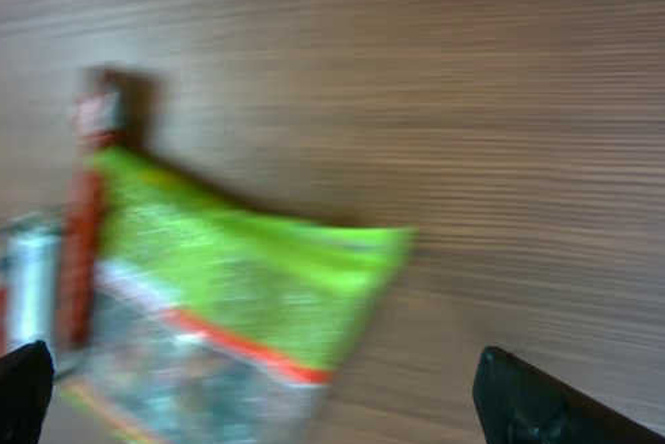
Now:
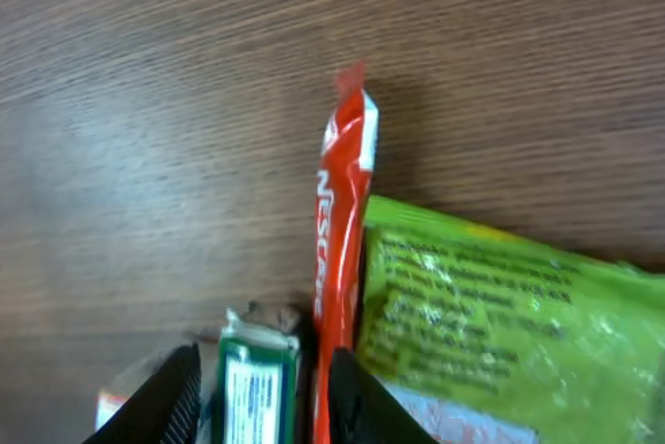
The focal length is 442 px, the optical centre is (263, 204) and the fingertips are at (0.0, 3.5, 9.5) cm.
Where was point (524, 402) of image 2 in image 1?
[169, 266]
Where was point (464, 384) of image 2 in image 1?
[147, 255]
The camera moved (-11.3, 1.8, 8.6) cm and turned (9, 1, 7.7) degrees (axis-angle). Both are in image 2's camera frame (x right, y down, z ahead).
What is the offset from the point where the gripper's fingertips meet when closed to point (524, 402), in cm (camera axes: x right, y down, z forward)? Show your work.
Match in image 1: (169, 266)
Lens distortion: small
Corrected for the turn = (169, 266) rotated by (-9, -1, -7.7) degrees = (172, 352)
Disparity in x = 172 − 524 = -352 px
Pixels from centre = 172 − 263 = -91 px
Depth = (focal length × move right − pixels from centre × move ahead) / disparity = (442 × (-11.3) − (-91) × 8.6) / (-352) = (-4994.6 − (-782.6)) / (-352) = -4212 / (-352) = 12.0 cm
Right of the camera = (x − centre x) × depth / focal length = (524 − 263) × 12.0 / 442 = 7.1 cm
Down from the camera = (y − centre y) × depth / focal length = (402 − 204) × 12.0 / 442 = 5.4 cm
From the fingertips = (right, down, depth) − fingertips = (7.1, 5.4, 12.0) − (0.0, 3.5, 9.5) = (7.1, 1.9, 2.5) cm
Would the fingertips close on that exact spot? no
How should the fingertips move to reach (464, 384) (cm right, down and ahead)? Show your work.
Match in image 1: (147, 255)
Lens distortion: small
Corrected for the turn = (147, 255) rotated by (-9, -1, -7.7) degrees = (148, 344)
Disparity in x = 148 − 464 = -316 px
Pixels from centre = 148 − 263 = -115 px
Depth = (focal length × move right − pixels from centre × move ahead) / disparity = (442 × (-11.3) − (-115) × 8.6) / (-316) = (-4994.6 − (-989)) / (-316) = -4005.6 / (-316) = 12.7 cm
Right of the camera = (x − centre x) × depth / focal length = (464 − 263) × 12.7 / 442 = 5.8 cm
Down from the camera = (y − centre y) × depth / focal length = (384 − 204) × 12.7 / 442 = 5.2 cm
From the fingertips = (right, down, depth) − fingertips = (5.8, 5.2, 12.7) − (0.0, 3.5, 9.5) = (5.8, 1.7, 3.2) cm
Would the fingertips close on that exact spot? no
